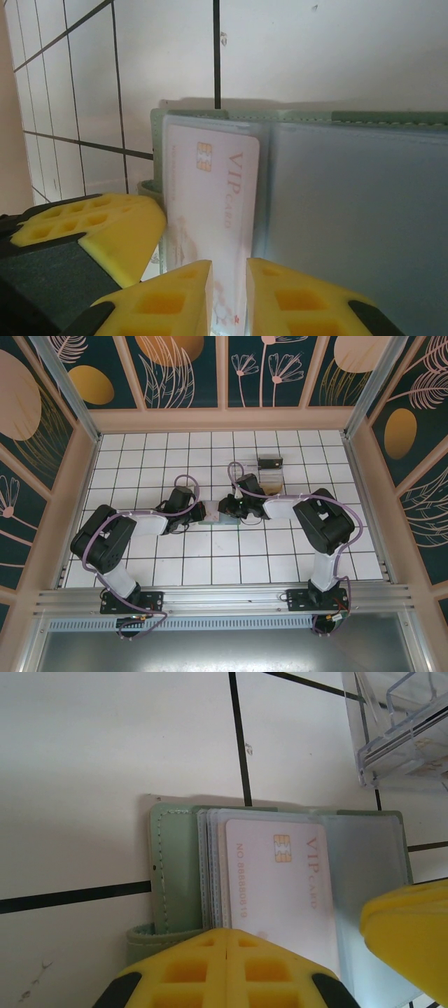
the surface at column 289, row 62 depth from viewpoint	9.3 cm
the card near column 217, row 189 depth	11.0 cm
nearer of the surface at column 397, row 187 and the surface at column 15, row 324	the surface at column 397, row 187
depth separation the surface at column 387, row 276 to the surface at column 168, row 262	7.1 cm
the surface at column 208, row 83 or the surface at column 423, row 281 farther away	the surface at column 208, row 83
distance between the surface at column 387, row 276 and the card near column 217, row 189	6.3 cm
